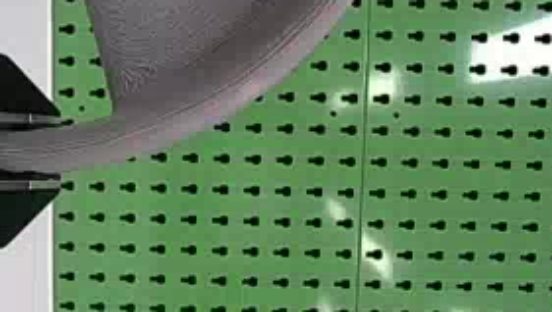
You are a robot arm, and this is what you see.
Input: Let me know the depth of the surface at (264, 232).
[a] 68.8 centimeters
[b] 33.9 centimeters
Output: [a]
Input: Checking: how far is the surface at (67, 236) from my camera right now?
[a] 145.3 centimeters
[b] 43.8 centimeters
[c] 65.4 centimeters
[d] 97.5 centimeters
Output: [c]
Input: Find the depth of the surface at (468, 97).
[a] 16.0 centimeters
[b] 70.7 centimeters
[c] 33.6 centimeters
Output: [b]
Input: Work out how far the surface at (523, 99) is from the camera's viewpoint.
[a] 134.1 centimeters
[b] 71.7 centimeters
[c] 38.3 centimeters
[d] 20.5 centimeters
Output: [b]
